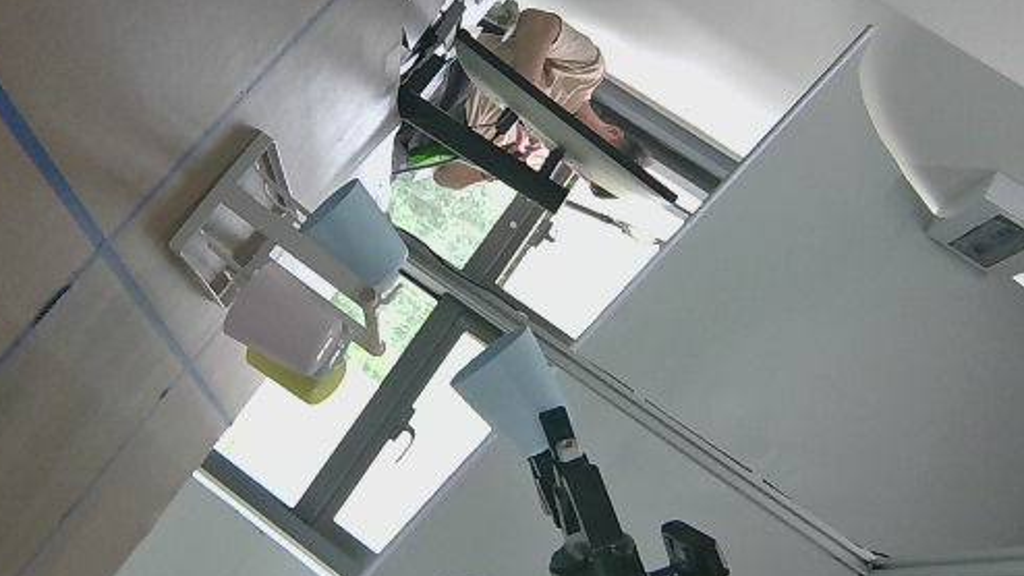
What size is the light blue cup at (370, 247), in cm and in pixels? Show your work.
Physical span ≈ 9.1 cm
Edges: (324, 201), (396, 273)
Span in pixels = sqrt((396 - 324)^2 + (273 - 201)^2) = 102 px
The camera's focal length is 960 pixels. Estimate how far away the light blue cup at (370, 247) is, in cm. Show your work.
Depth = focal length * physical span / span in pixels = 960 * 9.1 / 102 = 85.6 cm
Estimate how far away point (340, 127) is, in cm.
105.4
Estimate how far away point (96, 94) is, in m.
0.588
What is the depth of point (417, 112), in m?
1.360
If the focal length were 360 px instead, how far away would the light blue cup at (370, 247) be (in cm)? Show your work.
Depth = focal length * physical span / span in pixels = 360 * 9.1 / 102 = 32.1 cm
